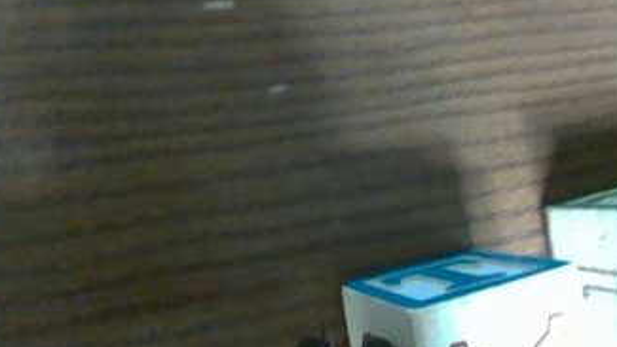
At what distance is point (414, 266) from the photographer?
11.6cm

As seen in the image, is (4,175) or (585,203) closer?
(4,175)

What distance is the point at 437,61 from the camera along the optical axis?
0.121 meters

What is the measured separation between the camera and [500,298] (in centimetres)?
9.1

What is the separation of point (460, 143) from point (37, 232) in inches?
3.05

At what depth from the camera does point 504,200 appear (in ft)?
0.407

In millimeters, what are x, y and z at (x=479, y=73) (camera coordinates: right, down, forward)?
(35, -21, 124)

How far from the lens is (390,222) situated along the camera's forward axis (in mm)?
116

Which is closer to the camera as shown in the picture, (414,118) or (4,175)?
(4,175)

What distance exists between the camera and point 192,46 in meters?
0.107

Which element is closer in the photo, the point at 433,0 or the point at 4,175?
the point at 4,175

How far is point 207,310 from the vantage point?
0.346 feet

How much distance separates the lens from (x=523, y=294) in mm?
92

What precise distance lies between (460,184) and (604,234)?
28mm

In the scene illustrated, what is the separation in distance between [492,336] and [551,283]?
0.014m

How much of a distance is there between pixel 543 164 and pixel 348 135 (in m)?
0.044

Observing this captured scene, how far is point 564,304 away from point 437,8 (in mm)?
61

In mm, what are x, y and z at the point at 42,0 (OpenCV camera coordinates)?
(-42, -28, 100)

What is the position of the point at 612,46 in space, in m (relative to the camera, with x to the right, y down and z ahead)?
(0.069, -0.029, 0.134)

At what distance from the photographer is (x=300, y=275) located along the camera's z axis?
111 millimetres

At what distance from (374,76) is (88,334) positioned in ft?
0.218
